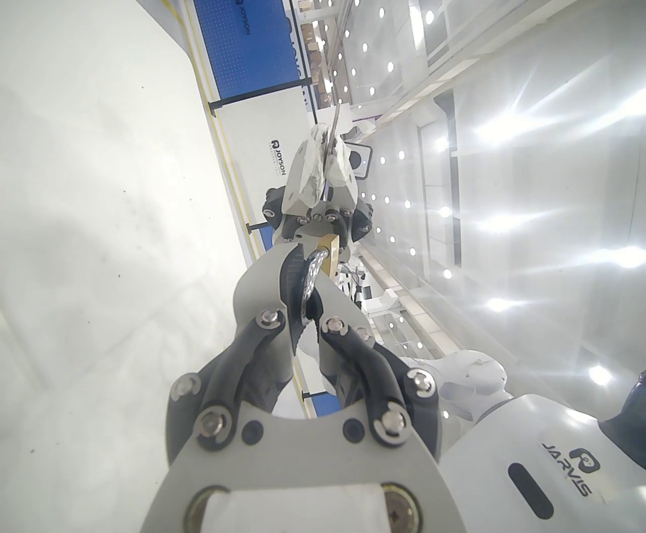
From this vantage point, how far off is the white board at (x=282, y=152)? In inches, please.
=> 112.1 in or so.
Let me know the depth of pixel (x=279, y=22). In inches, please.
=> The camera is 94.5 in from pixel (x=279, y=22).
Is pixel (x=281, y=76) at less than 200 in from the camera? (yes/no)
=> yes
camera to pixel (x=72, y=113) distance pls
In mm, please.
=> 205 mm from the camera.
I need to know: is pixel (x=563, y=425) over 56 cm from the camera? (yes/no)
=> no
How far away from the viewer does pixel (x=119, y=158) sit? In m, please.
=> Around 0.263 m.
